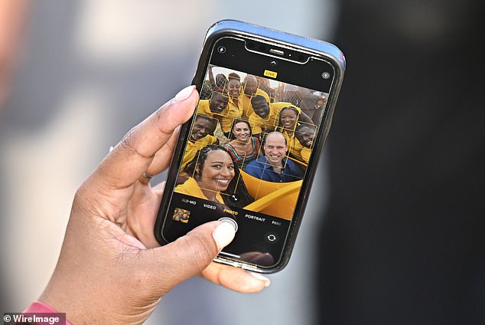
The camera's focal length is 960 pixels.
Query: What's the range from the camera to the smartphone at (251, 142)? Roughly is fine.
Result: The smartphone at (251, 142) sits about 59 centimeters away.
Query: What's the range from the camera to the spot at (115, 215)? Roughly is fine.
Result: The spot at (115, 215) sits about 59 centimeters away.
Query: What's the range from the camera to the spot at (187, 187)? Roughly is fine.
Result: The spot at (187, 187) sits about 61 centimeters away.
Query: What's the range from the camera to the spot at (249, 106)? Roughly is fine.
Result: The spot at (249, 106) sits about 59 centimeters away.
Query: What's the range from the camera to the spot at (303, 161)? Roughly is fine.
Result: The spot at (303, 161) sits about 59 centimeters away.
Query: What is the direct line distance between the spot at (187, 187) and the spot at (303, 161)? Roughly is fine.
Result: They're about 7 centimeters apart.
